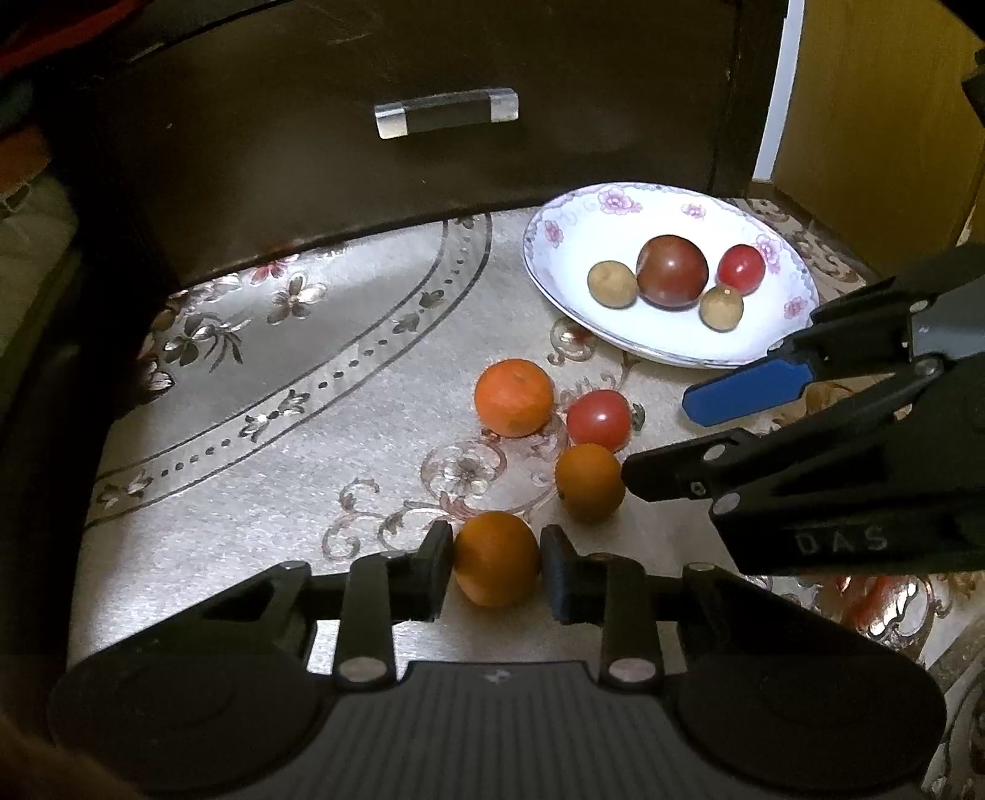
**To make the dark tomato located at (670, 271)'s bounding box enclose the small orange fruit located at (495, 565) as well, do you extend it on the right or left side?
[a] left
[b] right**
a

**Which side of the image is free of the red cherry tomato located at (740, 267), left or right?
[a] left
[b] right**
a

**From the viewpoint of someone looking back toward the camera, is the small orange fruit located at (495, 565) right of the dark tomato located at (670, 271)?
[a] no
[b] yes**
b

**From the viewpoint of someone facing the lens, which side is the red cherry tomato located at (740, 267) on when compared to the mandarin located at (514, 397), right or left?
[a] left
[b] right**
a

